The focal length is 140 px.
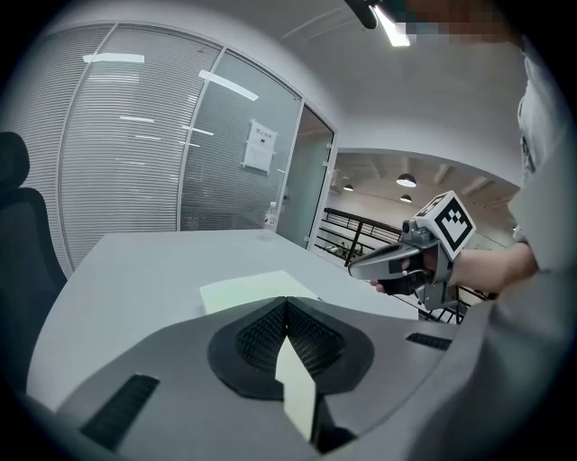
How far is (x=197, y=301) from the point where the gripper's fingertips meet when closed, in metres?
0.299

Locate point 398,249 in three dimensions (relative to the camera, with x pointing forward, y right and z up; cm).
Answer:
(17.2, 17.1, -2.9)

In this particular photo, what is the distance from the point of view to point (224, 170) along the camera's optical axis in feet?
3.716

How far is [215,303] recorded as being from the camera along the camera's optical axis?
22.3 cm

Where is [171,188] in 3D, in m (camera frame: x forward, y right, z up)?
(0.870, -0.920, 0.340)

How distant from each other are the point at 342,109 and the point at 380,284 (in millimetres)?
3028

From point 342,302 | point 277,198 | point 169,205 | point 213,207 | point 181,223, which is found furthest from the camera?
point 277,198

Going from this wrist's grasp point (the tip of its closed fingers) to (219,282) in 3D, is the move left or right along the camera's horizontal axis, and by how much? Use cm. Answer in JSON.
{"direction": "left", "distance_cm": 16.2}

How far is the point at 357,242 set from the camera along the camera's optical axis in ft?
6.900

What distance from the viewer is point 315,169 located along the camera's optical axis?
2.132 meters

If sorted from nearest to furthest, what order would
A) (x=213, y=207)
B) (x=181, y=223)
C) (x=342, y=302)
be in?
(x=342, y=302) < (x=181, y=223) < (x=213, y=207)

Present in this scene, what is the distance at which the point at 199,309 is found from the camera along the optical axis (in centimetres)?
25.1

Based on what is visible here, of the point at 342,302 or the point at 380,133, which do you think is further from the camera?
the point at 380,133

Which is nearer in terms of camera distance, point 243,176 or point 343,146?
point 243,176

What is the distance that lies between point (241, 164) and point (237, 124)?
384 mm

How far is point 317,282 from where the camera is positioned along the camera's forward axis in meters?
0.479

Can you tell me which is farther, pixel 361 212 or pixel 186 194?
pixel 361 212

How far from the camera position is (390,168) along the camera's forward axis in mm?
2933

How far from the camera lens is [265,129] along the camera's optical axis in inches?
48.32

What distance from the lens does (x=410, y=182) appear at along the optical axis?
2510mm

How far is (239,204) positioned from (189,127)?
0.841m

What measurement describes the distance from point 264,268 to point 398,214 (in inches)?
180.72

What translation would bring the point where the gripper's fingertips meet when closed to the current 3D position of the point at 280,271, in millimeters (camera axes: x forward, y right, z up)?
(287, -26, -69)

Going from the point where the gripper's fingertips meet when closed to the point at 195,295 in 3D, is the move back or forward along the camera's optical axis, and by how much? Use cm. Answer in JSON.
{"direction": "forward", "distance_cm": 17.5}

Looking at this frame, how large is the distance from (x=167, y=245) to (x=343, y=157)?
3.942 metres

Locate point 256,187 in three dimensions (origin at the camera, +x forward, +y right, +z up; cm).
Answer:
(141.7, -33.0, 47.0)

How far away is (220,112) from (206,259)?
1.259 m
